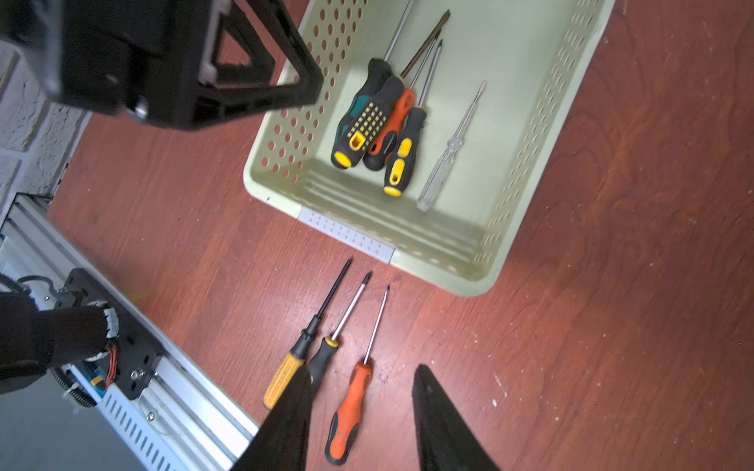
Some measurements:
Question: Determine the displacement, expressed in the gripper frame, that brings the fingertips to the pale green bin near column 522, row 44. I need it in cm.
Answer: You'd move 14.5 centimeters right, 12.5 centimeters up and 23.9 centimeters forward.

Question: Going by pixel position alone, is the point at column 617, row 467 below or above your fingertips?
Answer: In the picture, the point at column 617, row 467 is below the fingertips.

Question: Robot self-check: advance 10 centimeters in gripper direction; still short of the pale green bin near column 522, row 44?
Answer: yes

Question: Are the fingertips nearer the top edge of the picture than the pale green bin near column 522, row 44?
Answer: No.

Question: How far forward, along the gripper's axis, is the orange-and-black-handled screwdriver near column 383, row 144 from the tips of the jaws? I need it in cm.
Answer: Looks like 20.5 centimeters.

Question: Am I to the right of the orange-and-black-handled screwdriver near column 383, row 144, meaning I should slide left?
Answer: no

